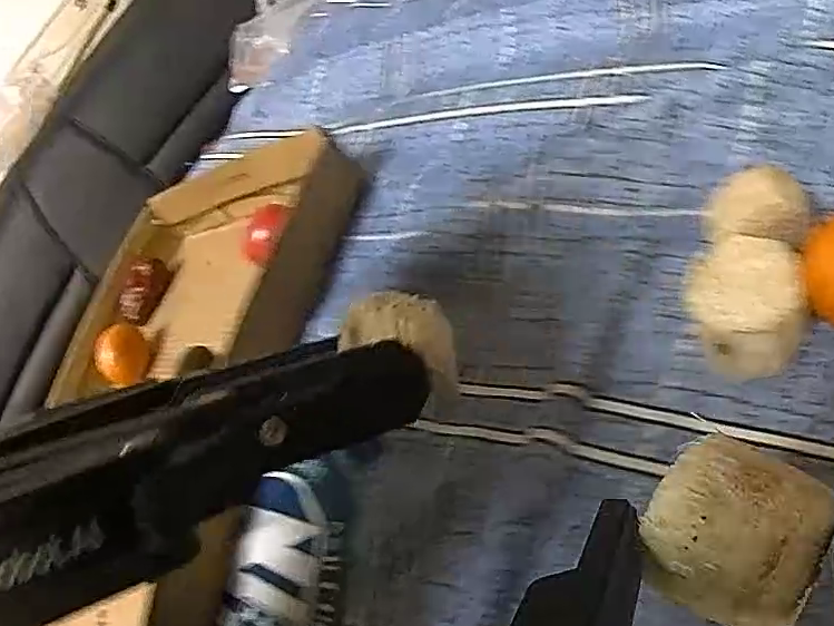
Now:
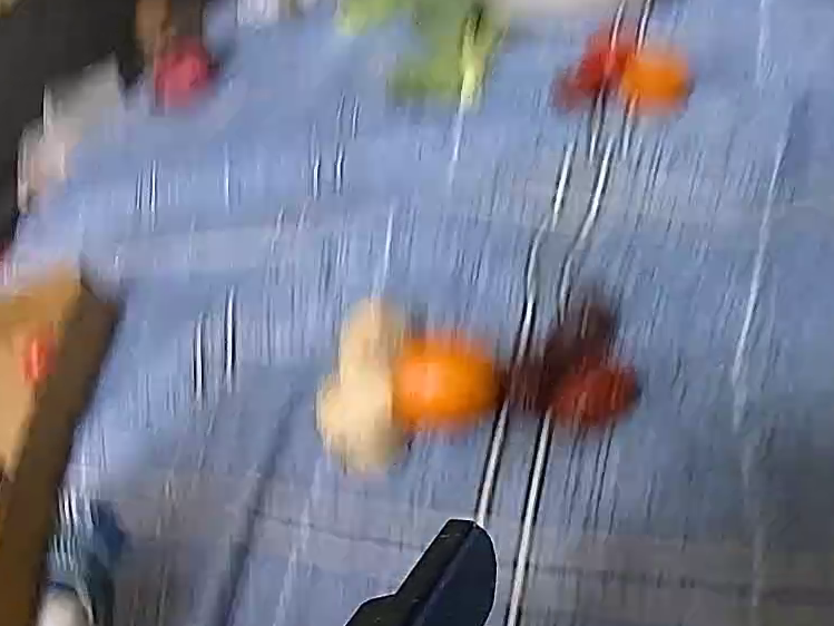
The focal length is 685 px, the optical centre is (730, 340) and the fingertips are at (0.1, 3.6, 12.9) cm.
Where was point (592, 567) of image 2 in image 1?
out of view
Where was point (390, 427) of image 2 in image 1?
[797, 312]
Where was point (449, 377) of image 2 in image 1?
out of view
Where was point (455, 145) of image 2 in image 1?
[812, 6]
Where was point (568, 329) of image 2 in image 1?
out of view
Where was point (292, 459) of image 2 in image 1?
[630, 353]
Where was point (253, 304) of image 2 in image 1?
[564, 171]
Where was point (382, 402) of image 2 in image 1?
[788, 282]
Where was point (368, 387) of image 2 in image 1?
[764, 264]
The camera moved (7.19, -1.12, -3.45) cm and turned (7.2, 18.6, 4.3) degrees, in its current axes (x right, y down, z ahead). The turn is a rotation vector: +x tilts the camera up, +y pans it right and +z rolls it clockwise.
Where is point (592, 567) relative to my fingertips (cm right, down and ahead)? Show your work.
Match in image 1: out of view, so can't triangulate
Estimated depth ≈ 18.8 cm
Right of the camera ≈ -4.0 cm
Down from the camera ≈ 6.6 cm
From the fingertips = (right, down, depth) - fingertips = (-4.0, 6.6, 18.8) - (0.1, 3.6, 12.9) = (-4.1, 3.0, 5.9) cm
Would closing now pinch that exact spot? no
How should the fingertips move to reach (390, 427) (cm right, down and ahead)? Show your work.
Match in image 1: (797, 312)
Lens distortion: too large to triangulate
Estimated depth ≈ 20.0 cm
Right of the camera ≈ -11.0 cm
Down from the camera ≈ 2.8 cm
From the fingertips = (right, down, depth) - fingertips = (-11.0, 2.8, 20.0) - (0.1, 3.6, 12.9) = (-11.1, -0.8, 7.1) cm
Would closing now pinch that exact spot? no
